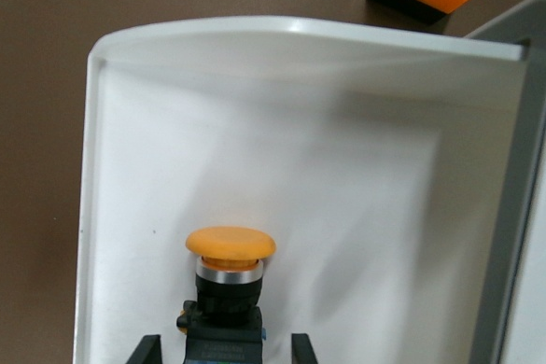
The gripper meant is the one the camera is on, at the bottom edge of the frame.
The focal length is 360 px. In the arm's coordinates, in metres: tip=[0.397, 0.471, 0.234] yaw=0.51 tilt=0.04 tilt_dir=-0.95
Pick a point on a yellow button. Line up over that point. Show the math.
Yellow button: pixel (227, 315)
Spot straight below the gripper: (225, 350)
Offset right in the picture ≈ 0.001 m
Offset up in the picture ≈ 0.017 m
Picture right, in the arm's axes = (cos(yaw), sin(yaw)) = (cos(0.51), sin(0.51)) = (0.873, 0.488)
Picture up, in the arm's axes = (-sin(yaw), cos(yaw)) = (-0.488, 0.873)
Move = offset right × picture right + offset up × picture up = 0.001 × (0.873, 0.488) + 0.017 × (-0.488, 0.873) = (-0.007, 0.015) m
Target = tip + move = (0.397, 0.471) + (-0.007, 0.015) = (0.390, 0.486) m
Distance to move = √((-0.007)² + 0.015²) = 0.017 m
Lined up already (within 0.02 m)? 0.017 < 0.02, so yes
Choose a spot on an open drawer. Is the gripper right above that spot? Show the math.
Open drawer: pixel (341, 161)
Spot straight below the gripper: (225, 350)
Offset right in the picture ≈ 0.056 m
Offset up in the picture ≈ 0.083 m
Picture right, in the arm's axes = (cos(yaw), sin(yaw)) = (cos(0.51), sin(0.51)) = (0.873, 0.488)
Picture up, in the arm's axes = (-sin(yaw), cos(yaw)) = (-0.488, 0.873)
Move = offset right × picture right + offset up × picture up = 0.056 × (0.873, 0.488) + 0.083 × (-0.488, 0.873) = (0.008, 0.100) m
Target = tip + move = (0.397, 0.471) + (0.008, 0.100) = (0.405, 0.571) m
Distance to move = √(0.008² + 0.100²) = 0.100 m
Lined up (within 0.02 m)? 0.100 ≥ 0.02, so no
